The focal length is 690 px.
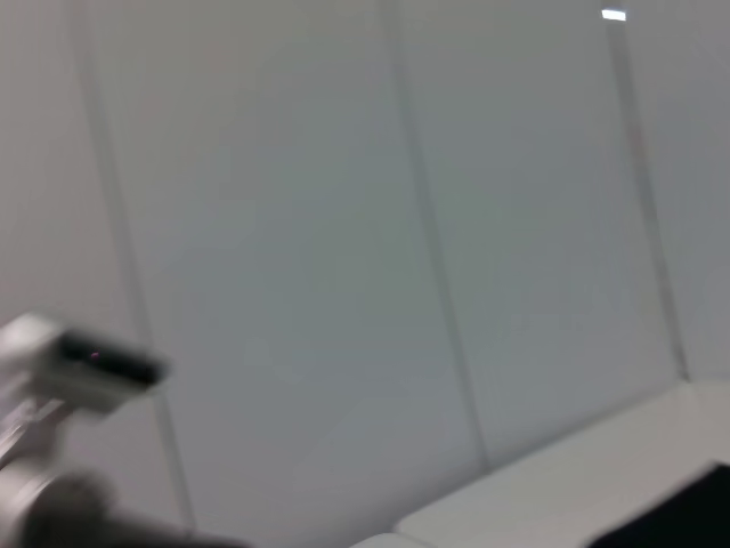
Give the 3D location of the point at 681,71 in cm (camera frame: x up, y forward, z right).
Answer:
(29.1, 99.1, 44.0)

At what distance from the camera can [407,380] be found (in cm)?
91.5

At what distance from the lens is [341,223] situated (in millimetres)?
882

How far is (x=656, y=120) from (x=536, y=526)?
631 millimetres

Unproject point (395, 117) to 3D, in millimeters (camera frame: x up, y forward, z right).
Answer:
(211, 913, 31)

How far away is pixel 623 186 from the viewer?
1054 millimetres

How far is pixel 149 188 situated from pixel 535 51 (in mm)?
575

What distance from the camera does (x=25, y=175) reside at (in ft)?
2.435

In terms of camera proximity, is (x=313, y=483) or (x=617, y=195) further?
(x=617, y=195)

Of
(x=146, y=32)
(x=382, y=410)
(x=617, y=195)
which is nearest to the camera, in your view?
(x=146, y=32)

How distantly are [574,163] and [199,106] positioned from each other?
1.783 feet

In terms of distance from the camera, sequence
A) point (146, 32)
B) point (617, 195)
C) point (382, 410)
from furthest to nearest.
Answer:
1. point (617, 195)
2. point (382, 410)
3. point (146, 32)

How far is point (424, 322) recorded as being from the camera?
927 mm

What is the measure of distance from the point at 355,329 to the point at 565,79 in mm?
486

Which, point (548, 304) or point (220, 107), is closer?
point (220, 107)

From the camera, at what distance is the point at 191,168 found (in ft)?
2.656

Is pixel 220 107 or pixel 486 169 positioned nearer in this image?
pixel 220 107

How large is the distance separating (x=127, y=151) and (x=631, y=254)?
732mm

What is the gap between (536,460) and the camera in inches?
36.61

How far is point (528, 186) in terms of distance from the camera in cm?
99.3

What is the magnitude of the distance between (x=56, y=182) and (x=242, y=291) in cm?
23.4

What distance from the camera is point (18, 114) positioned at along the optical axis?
0.740m

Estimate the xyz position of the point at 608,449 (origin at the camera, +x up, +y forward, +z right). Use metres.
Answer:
(-0.223, 0.899, 0.306)
